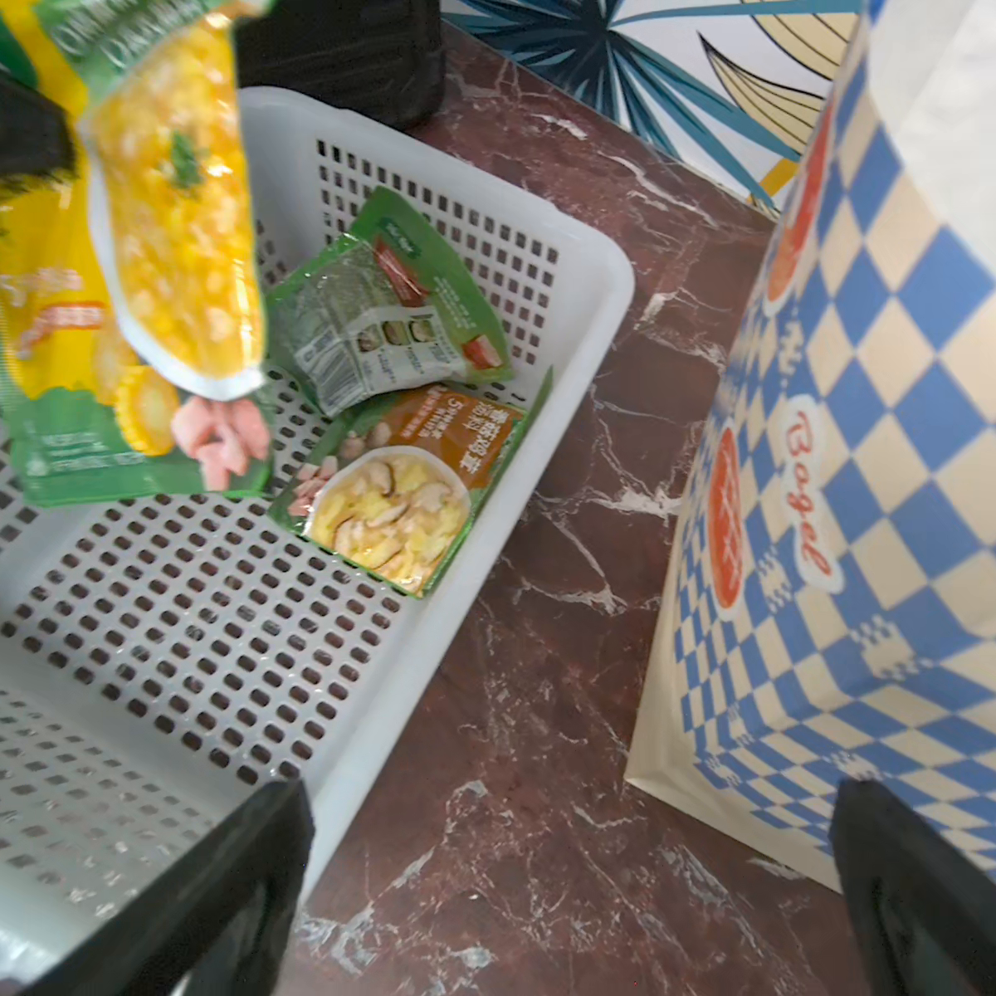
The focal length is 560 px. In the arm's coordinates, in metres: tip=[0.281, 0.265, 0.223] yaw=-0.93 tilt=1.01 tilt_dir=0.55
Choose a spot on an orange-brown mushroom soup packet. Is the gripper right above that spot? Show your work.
Orange-brown mushroom soup packet: at (404, 491)
Where the gripper would land: (509, 833)
Gap right in the picture ≈ -0.070 m
Gap up in the picture ≈ 0.154 m
Picture right, in the arm's axes = (cos(yaw), sin(yaw)) = (cos(-0.93), sin(-0.93)) = (0.598, -0.802)
Picture up, in the arm's axes = (-sin(yaw), cos(yaw)) = (0.802, 0.598)
Move = gap right × picture right + gap up × picture up = -0.070 × (0.598, -0.802) + 0.154 × (0.802, 0.598) = (0.082, 0.148) m
Goal = tip + move = (0.281, 0.265) + (0.082, 0.148) = (0.363, 0.413) m
Distance to move = √(0.082² + 0.148²) = 0.169 m
Lined up (within 0.02 m)? 0.169 ≥ 0.02, so no
